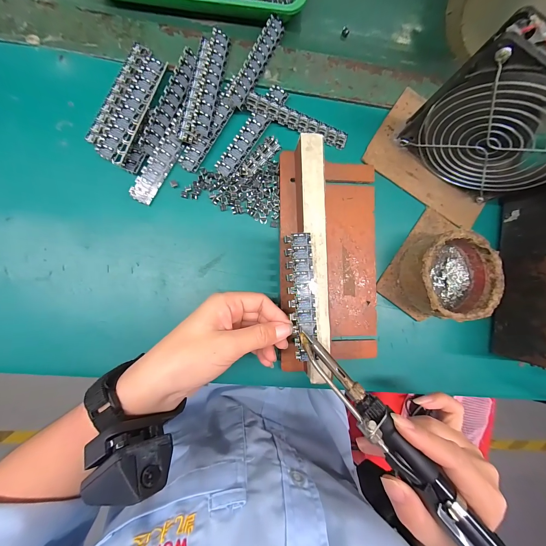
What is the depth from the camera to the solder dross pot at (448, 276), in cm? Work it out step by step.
Edges: (404, 291), (503, 291)
Actual size across the line of sight ≈ 9.9 cm
Size in the image = 503 - 404 = 99 px
Focal length ≈ 250 px
Distance from the camera = focal length * actual size / size in the image = 250 * 9.9 / 99 = 25.0 cm
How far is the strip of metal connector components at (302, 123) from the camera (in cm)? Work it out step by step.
Edges: (246, 99), (345, 144)
Actual size across the line of sight ≈ 11.2 cm
Size in the image = sqrt((345 - 246)^2 + (144 - 99)^2) = 109 px
Distance from the camera = focal length * actual size / size in the image = 250 * 11.2 / 109 = 25.7 cm
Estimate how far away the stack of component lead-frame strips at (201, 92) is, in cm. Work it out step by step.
Edges: (219, 29), (191, 142)
Actual size across the line of sight ≈ 11.4 cm
Size in the image = sqrt((219 - 191)^2 + (142 - 29)^2) = 116 px
Distance from the camera = focal length * actual size / size in the image = 250 * 11.4 / 116 = 24.6 cm
